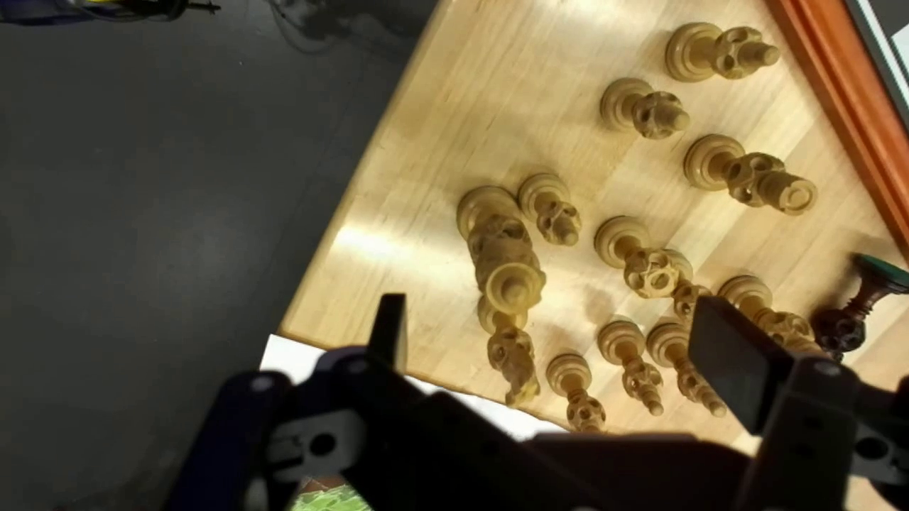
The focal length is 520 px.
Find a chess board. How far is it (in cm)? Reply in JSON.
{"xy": [491, 119], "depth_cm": 27.9}
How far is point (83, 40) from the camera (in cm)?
121.0
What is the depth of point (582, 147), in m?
0.285
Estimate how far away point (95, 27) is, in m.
1.199
